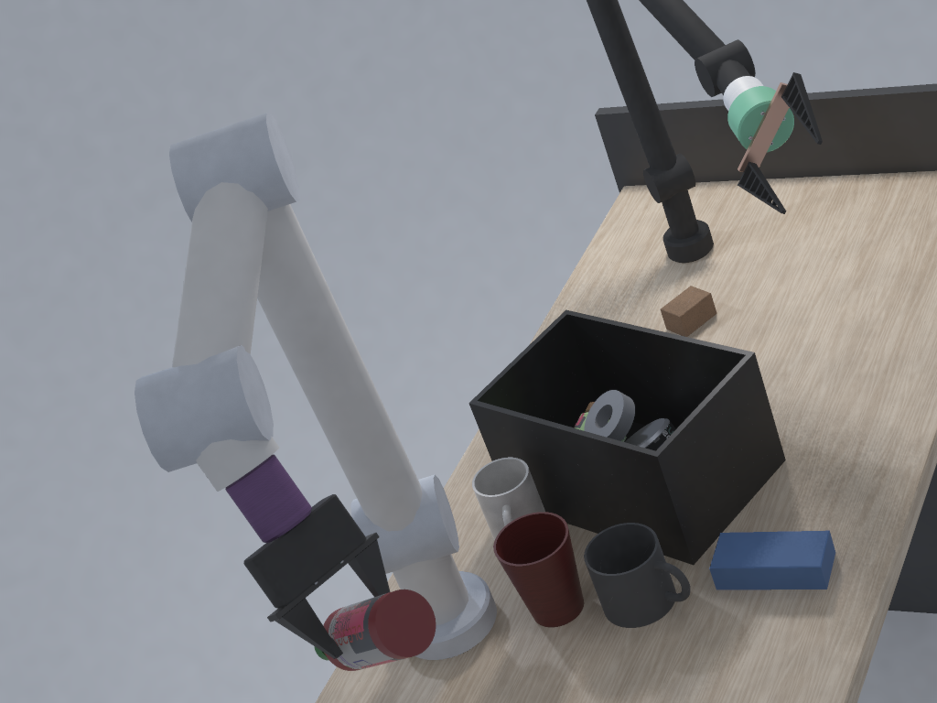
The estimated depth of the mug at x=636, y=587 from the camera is 2.10 m.
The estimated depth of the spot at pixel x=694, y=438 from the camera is 2.15 m.
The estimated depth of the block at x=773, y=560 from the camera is 2.10 m.
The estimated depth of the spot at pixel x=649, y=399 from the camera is 2.39 m.
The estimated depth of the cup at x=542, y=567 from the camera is 2.11 m.
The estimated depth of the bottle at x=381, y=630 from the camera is 1.67 m.
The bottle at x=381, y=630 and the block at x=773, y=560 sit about 0.61 m from each other.
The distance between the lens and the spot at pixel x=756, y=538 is 2.14 m.
